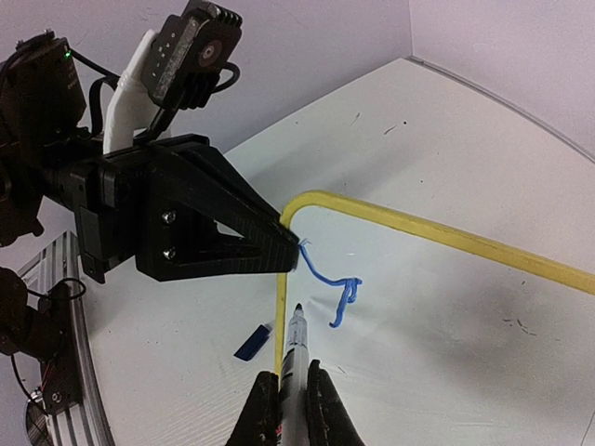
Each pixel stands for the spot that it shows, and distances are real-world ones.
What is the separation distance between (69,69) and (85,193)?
93 millimetres

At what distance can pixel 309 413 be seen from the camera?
0.225 ft

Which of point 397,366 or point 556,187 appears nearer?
point 397,366

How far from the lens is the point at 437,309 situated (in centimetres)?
12.1

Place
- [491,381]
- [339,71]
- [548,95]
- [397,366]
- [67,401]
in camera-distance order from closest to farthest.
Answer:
[491,381]
[397,366]
[67,401]
[548,95]
[339,71]

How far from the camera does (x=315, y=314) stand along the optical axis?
0.529 feet

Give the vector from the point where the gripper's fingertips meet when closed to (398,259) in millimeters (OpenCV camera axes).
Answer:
(42, -37, 31)

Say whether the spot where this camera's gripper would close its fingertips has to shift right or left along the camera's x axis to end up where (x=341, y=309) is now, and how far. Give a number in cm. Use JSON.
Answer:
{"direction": "right", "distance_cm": 2.3}

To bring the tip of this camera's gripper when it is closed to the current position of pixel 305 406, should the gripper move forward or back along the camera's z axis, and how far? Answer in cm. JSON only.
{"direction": "back", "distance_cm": 2.2}

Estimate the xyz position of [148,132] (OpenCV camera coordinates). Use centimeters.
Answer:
(-7.8, -5.0, 16.0)

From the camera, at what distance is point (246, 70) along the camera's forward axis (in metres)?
0.452

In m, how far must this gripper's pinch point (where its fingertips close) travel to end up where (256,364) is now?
0.221

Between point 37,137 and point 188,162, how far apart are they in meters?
0.104

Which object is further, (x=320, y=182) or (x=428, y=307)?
(x=320, y=182)

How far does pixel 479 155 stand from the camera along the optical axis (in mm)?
375

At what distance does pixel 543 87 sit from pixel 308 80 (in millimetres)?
398

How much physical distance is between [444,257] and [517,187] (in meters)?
0.320

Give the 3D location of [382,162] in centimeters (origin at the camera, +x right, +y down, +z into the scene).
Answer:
(12.3, -8.2, 40.9)

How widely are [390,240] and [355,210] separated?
19 millimetres

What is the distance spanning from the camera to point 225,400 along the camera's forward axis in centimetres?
27.8

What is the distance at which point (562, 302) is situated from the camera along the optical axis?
8.8 centimetres

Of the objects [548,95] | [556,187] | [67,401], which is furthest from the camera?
[548,95]

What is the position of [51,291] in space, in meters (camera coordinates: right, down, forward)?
(-0.373, 0.105, 0.400)

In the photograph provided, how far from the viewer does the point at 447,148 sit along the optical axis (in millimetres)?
396

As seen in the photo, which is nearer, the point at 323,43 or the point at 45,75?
the point at 45,75

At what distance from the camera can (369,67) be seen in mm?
553

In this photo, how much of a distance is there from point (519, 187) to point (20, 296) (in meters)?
0.621
